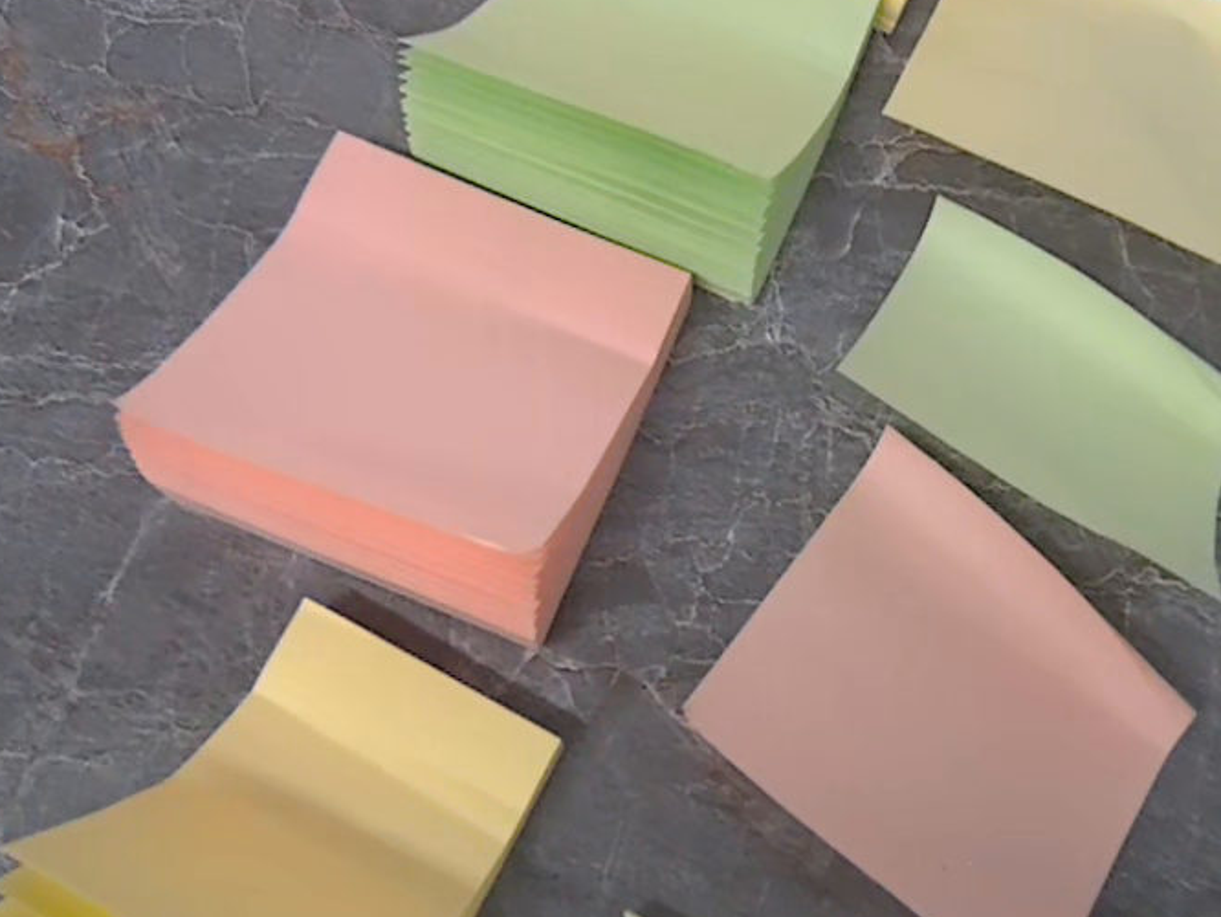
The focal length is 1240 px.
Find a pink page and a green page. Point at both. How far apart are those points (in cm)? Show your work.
Pink page: pixel (934, 707), depth ≈ 22.7 cm
Green page: pixel (1007, 354), depth ≈ 25.4 cm
Difference across the image ≈ 6.7 cm
Depth difference = 25.4 - 22.7 = 2.7 cm
Straight-line distance = √(difference across the image² + depth difference²) = √(6.7² + 2.7²) = 7.2 cm
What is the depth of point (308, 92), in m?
0.275
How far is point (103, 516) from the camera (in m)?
0.239
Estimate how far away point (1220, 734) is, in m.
0.238
